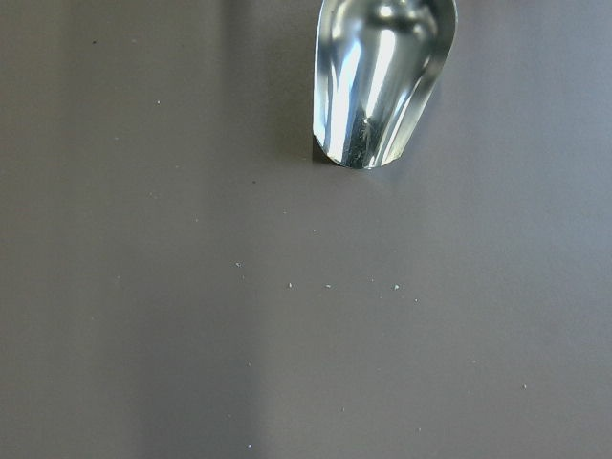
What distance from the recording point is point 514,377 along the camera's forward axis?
333mm

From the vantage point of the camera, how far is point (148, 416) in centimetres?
32.4

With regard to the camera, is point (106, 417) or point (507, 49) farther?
point (507, 49)

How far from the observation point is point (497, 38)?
35.0cm

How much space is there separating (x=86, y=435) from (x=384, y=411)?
219 mm

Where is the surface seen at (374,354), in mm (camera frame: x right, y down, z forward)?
(50, 95, 331)

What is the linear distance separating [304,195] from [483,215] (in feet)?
0.455

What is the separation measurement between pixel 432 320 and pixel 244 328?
14.2 cm

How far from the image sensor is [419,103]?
0.322 metres

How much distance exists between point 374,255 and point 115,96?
0.234 meters

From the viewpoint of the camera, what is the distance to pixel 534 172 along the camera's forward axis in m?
0.344

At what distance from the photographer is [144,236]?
33.4 centimetres

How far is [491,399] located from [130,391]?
0.268m

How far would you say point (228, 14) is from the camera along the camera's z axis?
0.348 metres

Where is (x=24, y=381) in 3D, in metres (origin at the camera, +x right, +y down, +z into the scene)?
(-0.208, 0.113, 0.324)

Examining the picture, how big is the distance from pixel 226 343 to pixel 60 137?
0.662ft

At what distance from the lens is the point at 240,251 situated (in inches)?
13.17

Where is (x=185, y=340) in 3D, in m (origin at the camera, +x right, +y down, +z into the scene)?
(-0.091, 0.084, 0.329)

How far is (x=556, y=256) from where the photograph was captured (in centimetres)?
34.0
